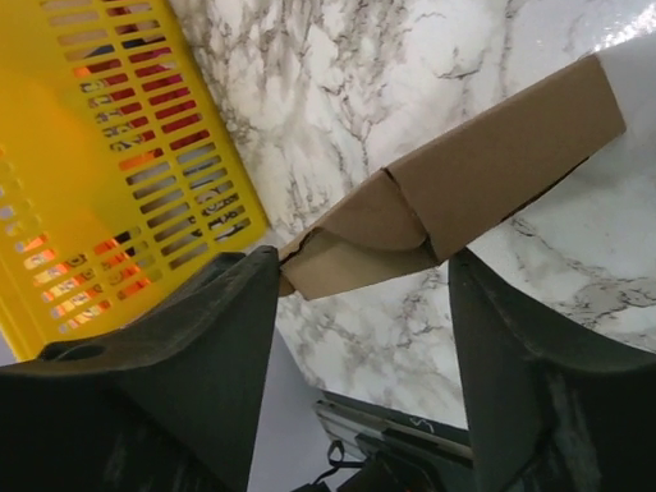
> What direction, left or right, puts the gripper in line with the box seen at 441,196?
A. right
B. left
A.
